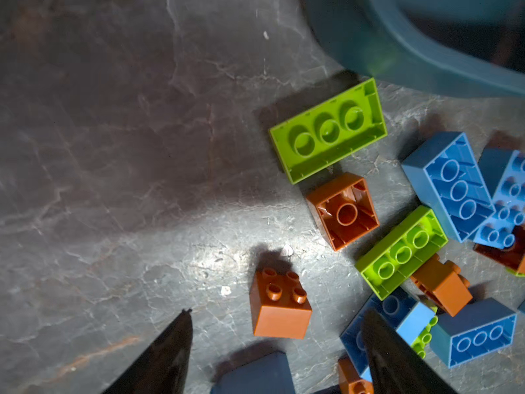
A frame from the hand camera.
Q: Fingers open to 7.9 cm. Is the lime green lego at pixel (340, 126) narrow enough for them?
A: yes
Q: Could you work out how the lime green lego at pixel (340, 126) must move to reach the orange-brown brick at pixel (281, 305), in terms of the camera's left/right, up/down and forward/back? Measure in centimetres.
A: left: 4, then down: 10, then back: 1
